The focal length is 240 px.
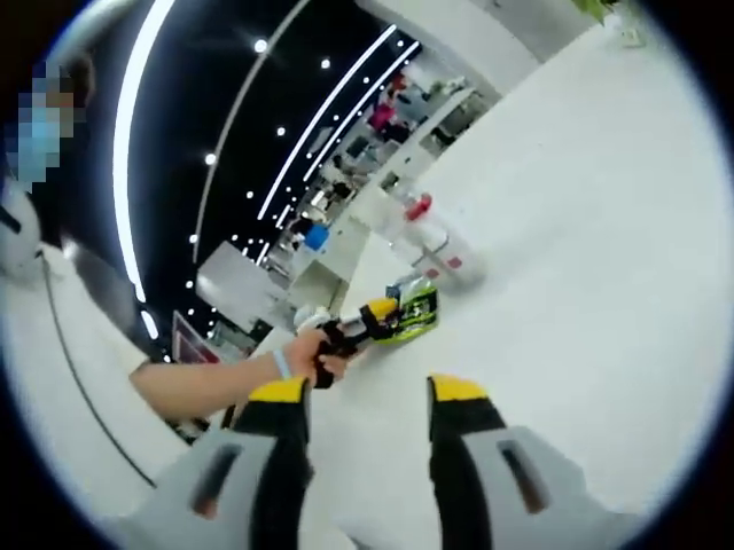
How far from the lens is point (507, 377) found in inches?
7.28

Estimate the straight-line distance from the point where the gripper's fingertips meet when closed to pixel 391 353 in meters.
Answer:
0.264

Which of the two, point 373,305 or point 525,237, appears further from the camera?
point 373,305

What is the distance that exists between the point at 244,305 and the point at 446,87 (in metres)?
5.629

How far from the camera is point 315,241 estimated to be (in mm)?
3103

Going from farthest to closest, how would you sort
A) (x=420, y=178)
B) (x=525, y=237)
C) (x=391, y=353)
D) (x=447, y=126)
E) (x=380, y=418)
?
(x=447, y=126), (x=420, y=178), (x=391, y=353), (x=380, y=418), (x=525, y=237)

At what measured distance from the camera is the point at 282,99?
9.747 ft

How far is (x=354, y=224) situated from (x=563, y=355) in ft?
8.675

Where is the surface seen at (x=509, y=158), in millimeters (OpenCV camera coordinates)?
(299, -242, 404)

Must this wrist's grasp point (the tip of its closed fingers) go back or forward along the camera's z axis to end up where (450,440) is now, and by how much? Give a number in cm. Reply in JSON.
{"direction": "back", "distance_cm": 6.9}

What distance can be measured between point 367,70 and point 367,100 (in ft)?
2.885

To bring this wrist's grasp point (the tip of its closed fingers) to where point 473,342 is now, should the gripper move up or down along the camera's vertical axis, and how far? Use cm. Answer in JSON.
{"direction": "down", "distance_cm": 2.5}

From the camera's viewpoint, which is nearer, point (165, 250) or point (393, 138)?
point (165, 250)

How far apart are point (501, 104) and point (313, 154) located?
5795mm

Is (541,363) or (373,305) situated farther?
(373,305)

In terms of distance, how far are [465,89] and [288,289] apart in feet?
12.076

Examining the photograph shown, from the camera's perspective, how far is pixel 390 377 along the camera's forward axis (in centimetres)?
33.9

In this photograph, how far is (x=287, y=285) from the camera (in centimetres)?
387.4

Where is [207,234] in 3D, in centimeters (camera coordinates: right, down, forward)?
(-310.9, -73.8, 382.4)

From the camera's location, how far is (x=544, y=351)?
0.546ft

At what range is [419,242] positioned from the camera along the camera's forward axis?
30.2 centimetres

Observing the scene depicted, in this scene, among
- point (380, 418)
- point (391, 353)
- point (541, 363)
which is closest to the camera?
point (541, 363)

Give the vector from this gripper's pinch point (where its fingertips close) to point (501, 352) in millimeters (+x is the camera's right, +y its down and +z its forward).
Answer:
(125, 26, 82)

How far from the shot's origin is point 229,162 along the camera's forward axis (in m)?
3.099

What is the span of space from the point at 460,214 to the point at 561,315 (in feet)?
1.098

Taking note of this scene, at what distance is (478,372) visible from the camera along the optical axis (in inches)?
8.59

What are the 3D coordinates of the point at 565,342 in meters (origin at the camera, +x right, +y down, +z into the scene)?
(0.173, 0.061, 0.151)
